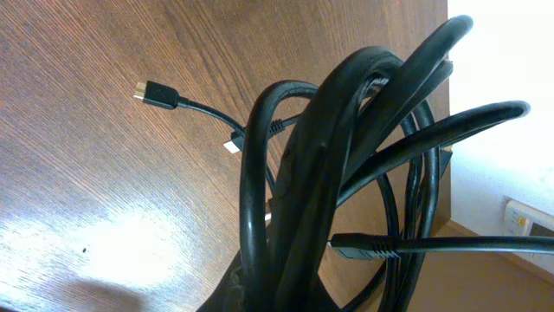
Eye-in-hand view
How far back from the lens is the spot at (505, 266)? 77.2 centimetres.
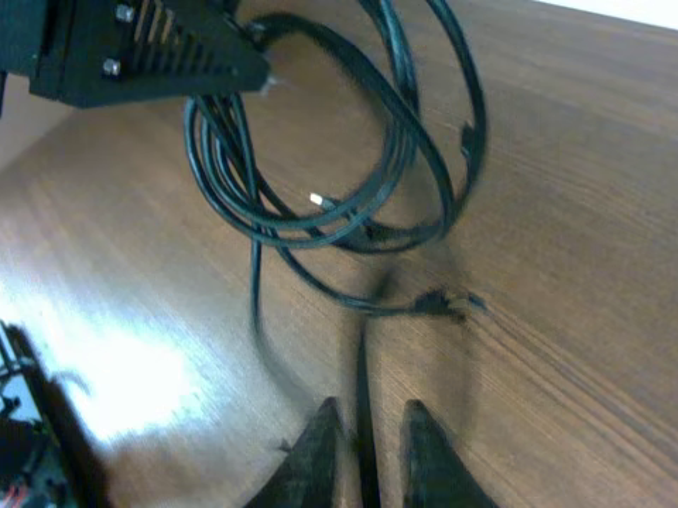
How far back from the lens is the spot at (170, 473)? 41.6 centimetres.
